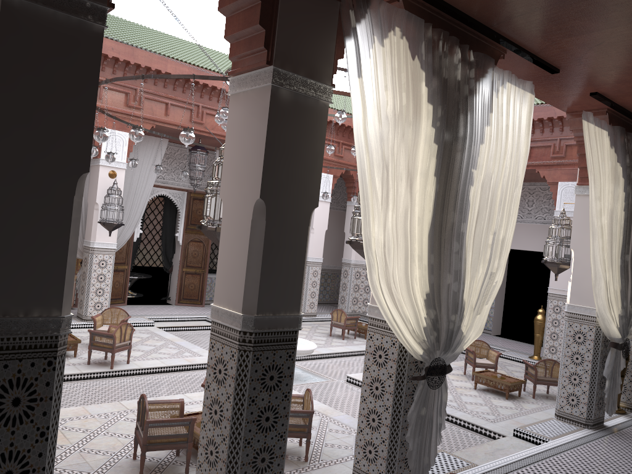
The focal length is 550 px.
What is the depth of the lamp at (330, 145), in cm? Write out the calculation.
Endpoints: (333, 119), (329, 155)
Physical size ≈ 32.6 cm
Apparent size = √((333 - 329)² + (155 - 119)²) = 36 px
Depth = focal length × physical size / apparent size = 550 × 32.6 / 36 = 498.1 cm
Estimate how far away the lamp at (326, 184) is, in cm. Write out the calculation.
Endpoints: (327, 171), (324, 201)
Physical size ≈ 31.9 cm
Apparent size = √((327 - 324)² + (201 - 171)²) = 30 px
Depth = focal length × physical size / apparent size = 550 × 31.9 / 30 = 584.8 cm
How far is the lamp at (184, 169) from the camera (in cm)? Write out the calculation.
Endpoints: (186, 146), (186, 179)
Physical size ≈ 29.7 cm
Apparent size = 179 - 146 = 33 px
Depth = focal length × physical size / apparent size = 550 × 29.7 / 33 = 495.0 cm
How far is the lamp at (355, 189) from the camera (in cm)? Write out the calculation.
Endpoints: (356, 176), (355, 205)
Physical size ≈ 31.4 cm
Apparent size = √((356 - 355)² + (205 - 176)²) = 29 px
Depth = focal length × physical size / apparent size = 550 × 31.4 / 29 = 595.5 cm
